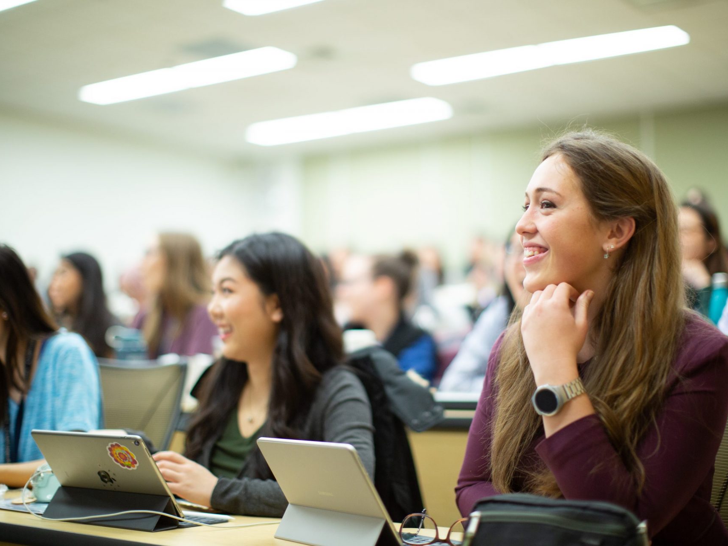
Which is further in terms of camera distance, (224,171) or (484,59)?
(224,171)

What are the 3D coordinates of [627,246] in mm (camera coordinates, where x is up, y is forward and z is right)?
(50, 1376, 501)

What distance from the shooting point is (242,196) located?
35.6 feet

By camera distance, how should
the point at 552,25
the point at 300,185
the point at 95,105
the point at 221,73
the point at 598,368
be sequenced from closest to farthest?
the point at 598,368, the point at 552,25, the point at 221,73, the point at 95,105, the point at 300,185

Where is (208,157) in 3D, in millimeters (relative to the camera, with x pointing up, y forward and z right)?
(1651, 10360, -2214)

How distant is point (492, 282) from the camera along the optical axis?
7464mm

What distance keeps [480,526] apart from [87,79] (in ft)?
21.9

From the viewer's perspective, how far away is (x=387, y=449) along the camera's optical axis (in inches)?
74.8

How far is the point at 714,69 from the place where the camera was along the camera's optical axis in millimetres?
6402

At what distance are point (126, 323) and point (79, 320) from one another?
3.04m

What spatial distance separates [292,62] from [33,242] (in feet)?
13.0

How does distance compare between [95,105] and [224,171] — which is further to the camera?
[224,171]

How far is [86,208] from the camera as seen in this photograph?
8.78m

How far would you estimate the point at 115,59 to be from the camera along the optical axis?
609 centimetres

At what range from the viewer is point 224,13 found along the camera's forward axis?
4.99 m

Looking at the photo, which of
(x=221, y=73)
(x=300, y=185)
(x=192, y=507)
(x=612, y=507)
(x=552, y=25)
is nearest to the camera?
(x=612, y=507)

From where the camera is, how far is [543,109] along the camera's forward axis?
770cm

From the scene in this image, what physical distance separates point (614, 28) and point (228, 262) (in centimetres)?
421

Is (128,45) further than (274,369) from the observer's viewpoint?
Yes

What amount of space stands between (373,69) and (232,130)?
9.76ft

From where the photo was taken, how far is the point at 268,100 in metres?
7.34

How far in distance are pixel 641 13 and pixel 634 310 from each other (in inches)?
170

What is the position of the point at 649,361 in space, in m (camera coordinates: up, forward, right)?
(-0.15, 1.24, 0.49)
